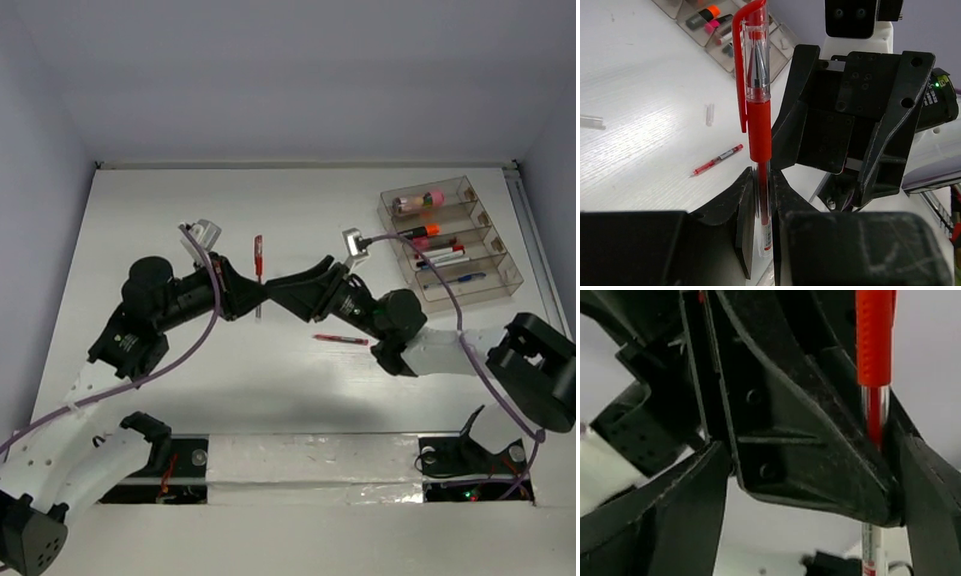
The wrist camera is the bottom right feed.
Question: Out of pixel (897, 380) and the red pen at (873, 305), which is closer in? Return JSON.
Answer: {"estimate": "red pen at (873, 305)"}

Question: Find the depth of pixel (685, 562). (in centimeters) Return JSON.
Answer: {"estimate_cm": 11.3}

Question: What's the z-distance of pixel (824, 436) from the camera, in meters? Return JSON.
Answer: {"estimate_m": 0.155}

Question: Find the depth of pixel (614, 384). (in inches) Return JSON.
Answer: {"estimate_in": 28.8}

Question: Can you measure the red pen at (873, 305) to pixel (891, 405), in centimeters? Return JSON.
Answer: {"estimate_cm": 3.6}

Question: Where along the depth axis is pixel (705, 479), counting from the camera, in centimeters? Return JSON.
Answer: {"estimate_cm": 12.9}

